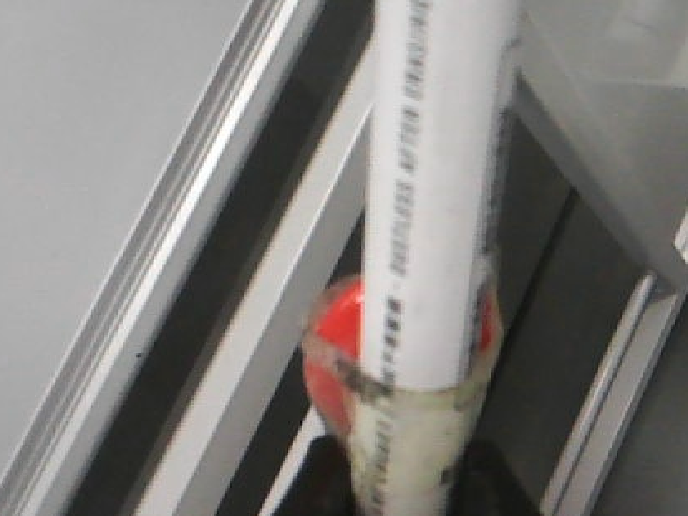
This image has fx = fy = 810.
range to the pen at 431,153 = 3 inches
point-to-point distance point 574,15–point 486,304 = 11 inches
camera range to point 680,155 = 19 inches
